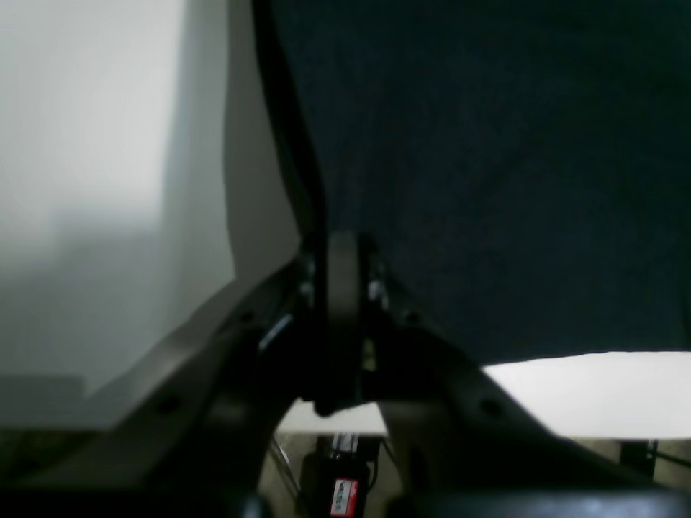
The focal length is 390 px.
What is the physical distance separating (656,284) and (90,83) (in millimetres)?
244

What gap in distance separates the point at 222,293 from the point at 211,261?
12mm

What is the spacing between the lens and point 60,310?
0.421ft

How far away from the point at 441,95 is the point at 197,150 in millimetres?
93

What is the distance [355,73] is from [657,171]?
146 mm

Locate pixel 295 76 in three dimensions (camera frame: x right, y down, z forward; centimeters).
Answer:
(-1.7, -6.3, 13.4)

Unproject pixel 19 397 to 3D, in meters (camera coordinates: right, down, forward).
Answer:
(-0.109, 0.046, 0.125)

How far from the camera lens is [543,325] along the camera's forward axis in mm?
165

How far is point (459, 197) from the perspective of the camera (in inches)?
6.06

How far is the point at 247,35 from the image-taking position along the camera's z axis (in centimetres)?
14.1

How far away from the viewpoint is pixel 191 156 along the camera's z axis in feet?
0.45

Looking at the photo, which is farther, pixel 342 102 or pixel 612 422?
pixel 612 422

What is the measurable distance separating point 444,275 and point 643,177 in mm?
108

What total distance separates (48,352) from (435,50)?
0.575 feet

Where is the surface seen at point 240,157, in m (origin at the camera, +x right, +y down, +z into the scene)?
(-0.038, -0.036, 0.140)

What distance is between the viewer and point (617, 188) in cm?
17.6

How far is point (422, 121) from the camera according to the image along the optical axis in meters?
0.15

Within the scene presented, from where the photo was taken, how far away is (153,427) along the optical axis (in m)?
0.06

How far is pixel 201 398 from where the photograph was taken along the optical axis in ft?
0.20

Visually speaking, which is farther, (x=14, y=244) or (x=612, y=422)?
(x=612, y=422)
